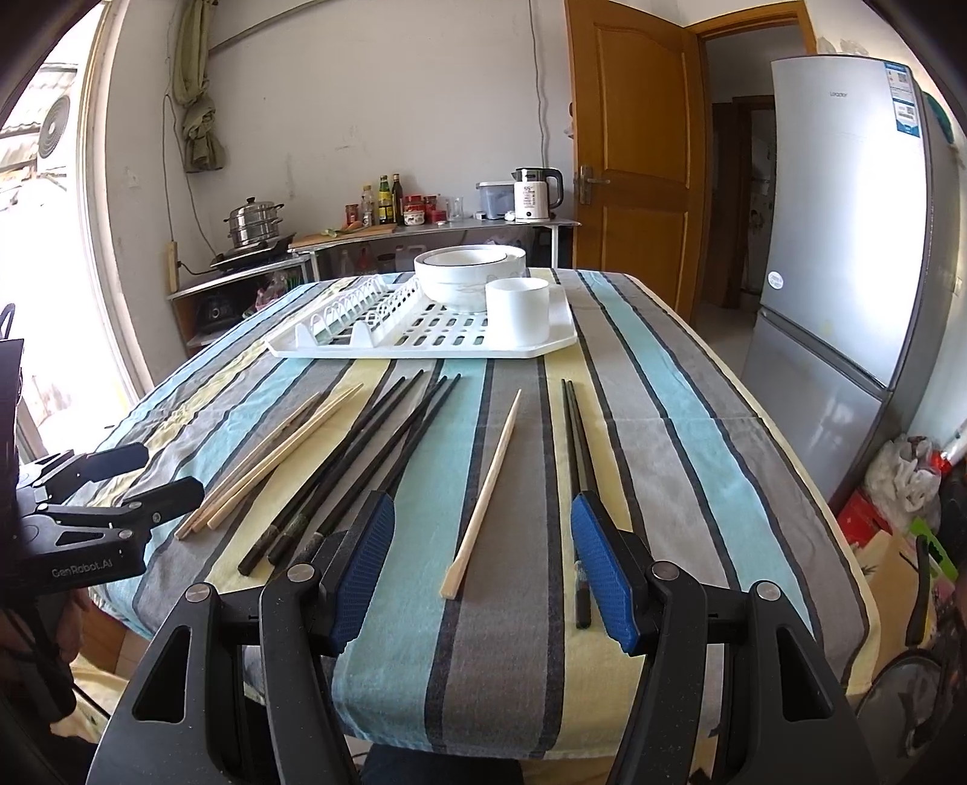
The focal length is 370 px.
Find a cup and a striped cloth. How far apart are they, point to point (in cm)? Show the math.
Cup: pixel (518, 304), depth ≈ 36.0 cm
Striped cloth: pixel (495, 671), depth ≈ 13.5 cm
Offset across the image ≈ 22.2 cm
Depth offset = 36.0 - 13.5 = 22.5 cm
Straight-line distance = sqrt(offset across the image^2 + depth offset^2) = sqrt(22.2^2 + 22.5^2) = 31.6 cm
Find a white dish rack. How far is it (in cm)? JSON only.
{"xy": [381, 325], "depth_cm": 43.1}
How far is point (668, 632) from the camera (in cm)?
5.5
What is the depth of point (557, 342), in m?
0.370
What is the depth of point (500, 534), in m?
0.205
